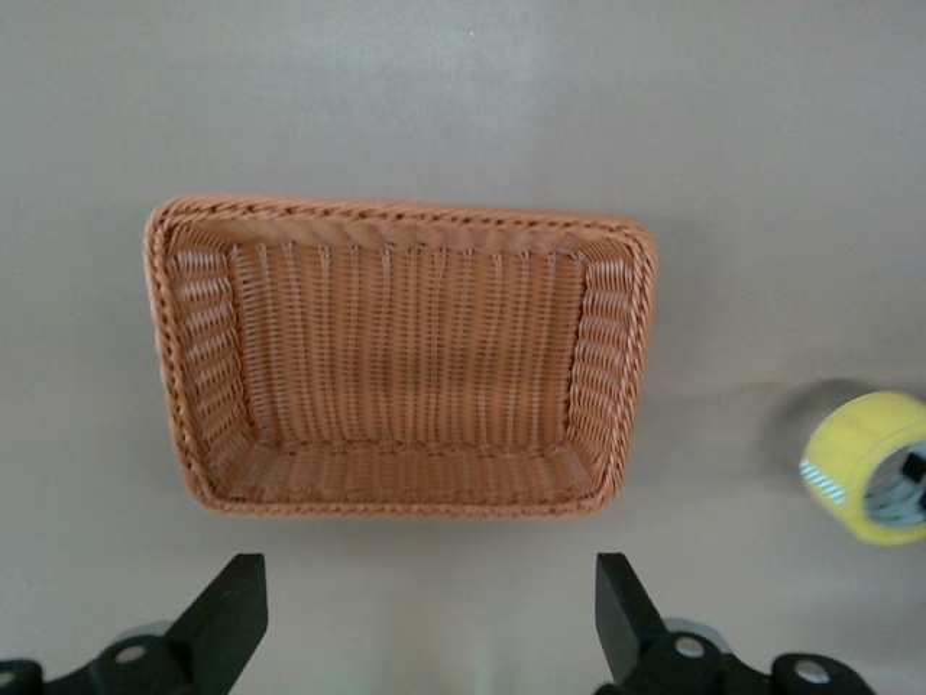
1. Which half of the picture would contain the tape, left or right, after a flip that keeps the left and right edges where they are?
right
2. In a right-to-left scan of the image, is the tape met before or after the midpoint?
before
